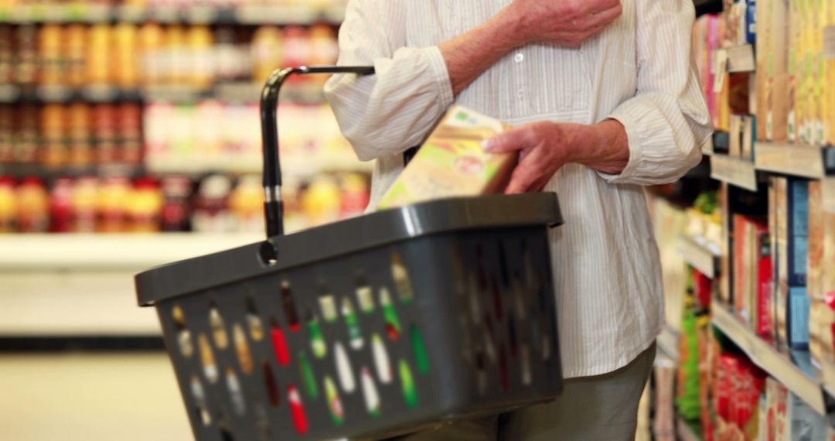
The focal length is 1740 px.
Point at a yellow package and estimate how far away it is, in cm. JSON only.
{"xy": [452, 163], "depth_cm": 178.6}
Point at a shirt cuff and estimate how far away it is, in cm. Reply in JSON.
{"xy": [632, 148], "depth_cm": 197.5}
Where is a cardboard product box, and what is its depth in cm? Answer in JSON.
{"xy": [782, 258], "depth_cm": 257.4}
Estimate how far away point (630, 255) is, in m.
2.07
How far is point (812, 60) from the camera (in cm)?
234.4
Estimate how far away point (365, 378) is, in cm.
171.2
